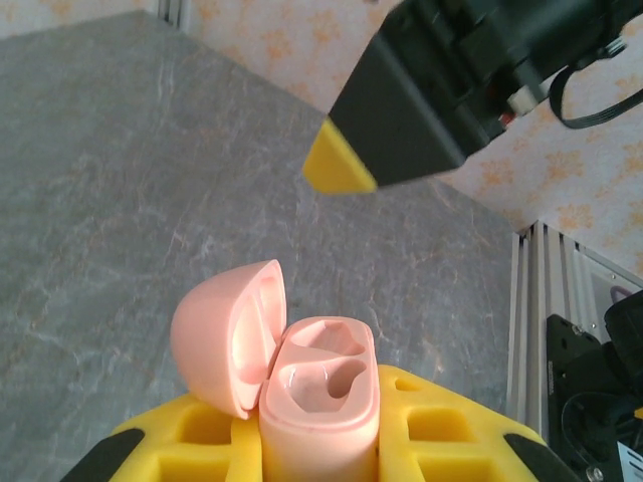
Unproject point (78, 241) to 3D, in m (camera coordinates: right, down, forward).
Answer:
(-0.205, 0.000, 0.338)

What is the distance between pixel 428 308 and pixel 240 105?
0.378 metres

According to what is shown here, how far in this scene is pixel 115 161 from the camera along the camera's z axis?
1.354ft

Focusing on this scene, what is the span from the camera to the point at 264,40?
26.44 inches

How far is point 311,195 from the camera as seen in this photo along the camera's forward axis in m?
0.491

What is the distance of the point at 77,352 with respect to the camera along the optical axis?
281 millimetres

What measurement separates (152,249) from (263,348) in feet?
1.033

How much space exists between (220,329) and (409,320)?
0.373 m

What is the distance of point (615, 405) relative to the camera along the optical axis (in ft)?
1.240

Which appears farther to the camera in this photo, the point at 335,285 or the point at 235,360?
the point at 335,285

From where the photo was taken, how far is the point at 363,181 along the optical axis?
0.536 ft

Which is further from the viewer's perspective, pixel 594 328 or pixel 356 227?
pixel 594 328

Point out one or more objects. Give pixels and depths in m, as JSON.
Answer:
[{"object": "pale pink plastic charging case", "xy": [326, 378], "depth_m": 0.077}]

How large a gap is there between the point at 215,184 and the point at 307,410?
400 mm

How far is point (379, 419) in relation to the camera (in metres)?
0.066

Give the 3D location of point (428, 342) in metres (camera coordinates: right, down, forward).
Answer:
(0.114, 0.103, 0.402)

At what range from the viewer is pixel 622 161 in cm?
55.9

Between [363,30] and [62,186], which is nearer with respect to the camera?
[62,186]
